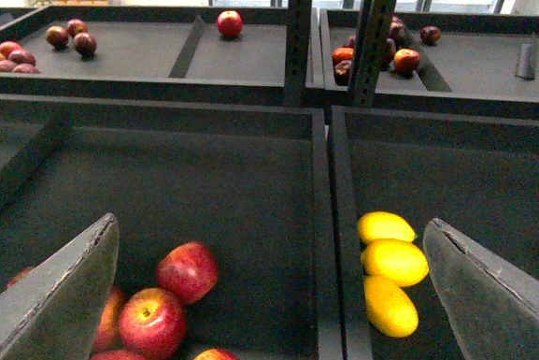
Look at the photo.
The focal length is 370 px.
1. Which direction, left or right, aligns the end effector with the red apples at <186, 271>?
left
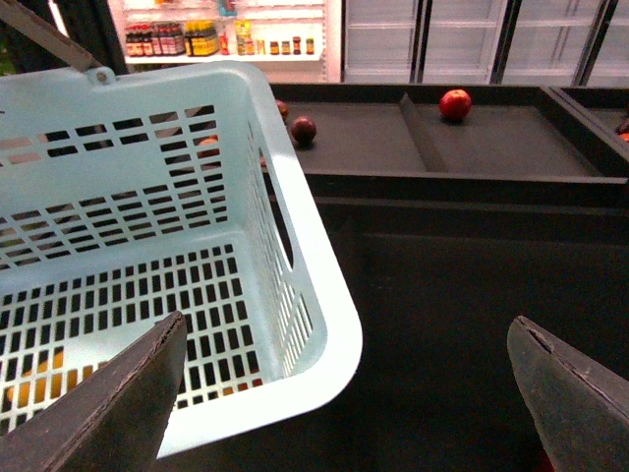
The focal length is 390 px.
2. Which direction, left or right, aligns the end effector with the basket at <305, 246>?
left
